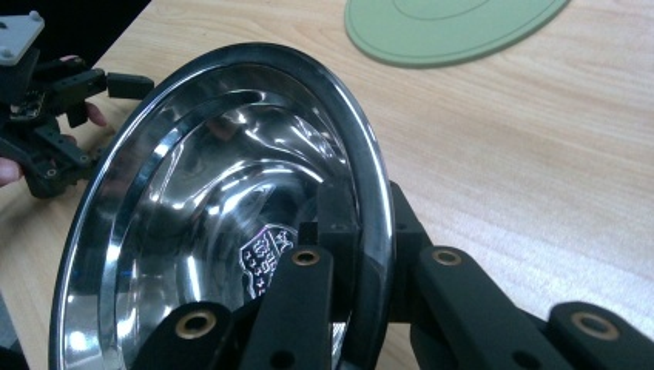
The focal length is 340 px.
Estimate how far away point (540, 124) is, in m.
0.17
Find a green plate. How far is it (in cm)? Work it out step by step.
Position in the image: (412, 33)
Opposite edges: (349, 33), (531, 33)
Size in pixels = 531 - 349 = 182 px
Physical size: about 12.3 cm
Depth = focal length * physical size / size in pixels = 340 * 12.3 / 182 = 23.0 cm
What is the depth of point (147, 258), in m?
0.16
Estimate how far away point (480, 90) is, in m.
0.19
